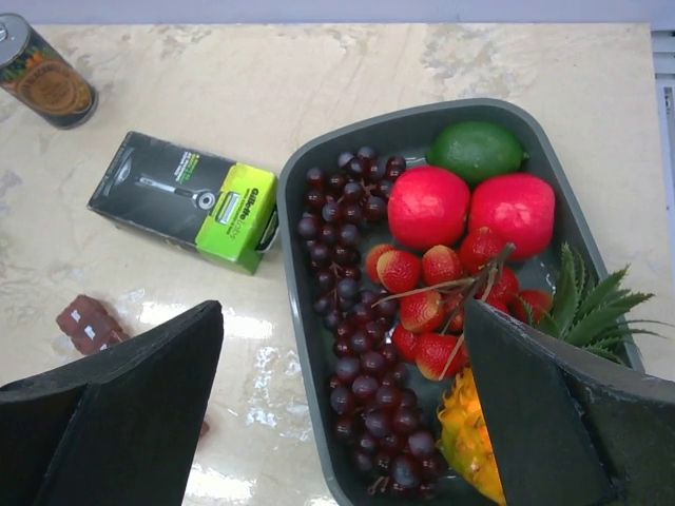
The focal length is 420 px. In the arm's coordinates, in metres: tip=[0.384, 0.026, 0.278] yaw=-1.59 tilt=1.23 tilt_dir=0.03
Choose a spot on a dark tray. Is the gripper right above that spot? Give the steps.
Dark tray: at (402, 132)
Going straight down, the gripper lands at: (378, 367)
Offset right in the picture: about 0.030 m
Offset up in the picture: about 0.227 m
Picture right, in the arm's axes = (cos(yaw), sin(yaw)) = (cos(-1.59), sin(-1.59)) = (-0.019, -1.000)
Picture up, in the arm's axes = (-sin(yaw), cos(yaw)) = (1.000, -0.019)
Move = offset right * picture right + offset up * picture up = 0.030 * (-0.019, -1.000) + 0.227 * (1.000, -0.019) = (0.226, -0.034) m
New position = tip + move = (0.384, 0.026) + (0.226, -0.034) = (0.610, -0.008) m
Length of the move = sqrt(0.226^2 + (-0.034)^2) = 0.229 m
Lined up (within 0.02 m)? 0.229 >= 0.02, so no
